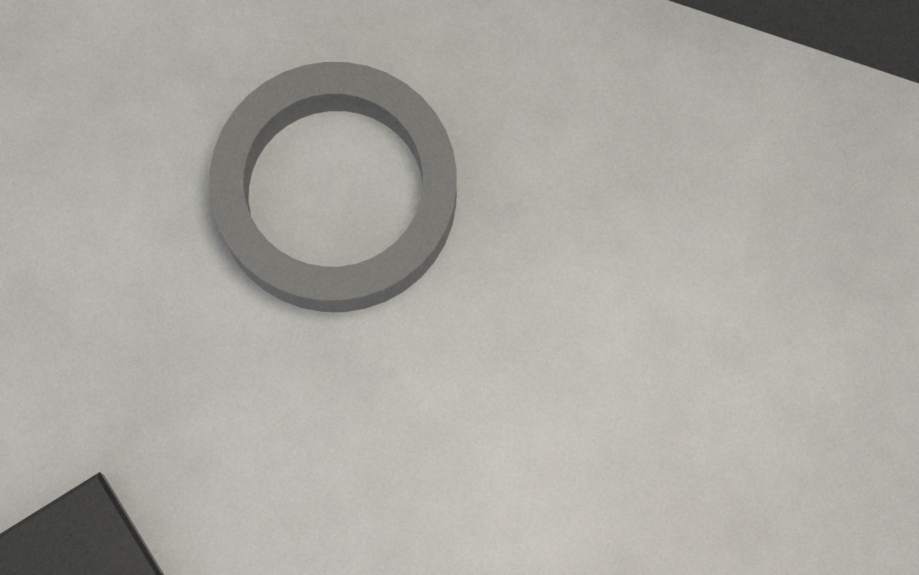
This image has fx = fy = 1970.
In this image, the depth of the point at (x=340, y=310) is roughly 83.9 centimeters.
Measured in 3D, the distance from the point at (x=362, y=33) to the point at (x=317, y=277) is 12.0 centimeters.
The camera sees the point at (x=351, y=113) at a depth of 86.3 centimeters.
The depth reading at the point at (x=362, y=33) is 87.2 centimeters.
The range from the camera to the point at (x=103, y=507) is 80.8 centimeters.
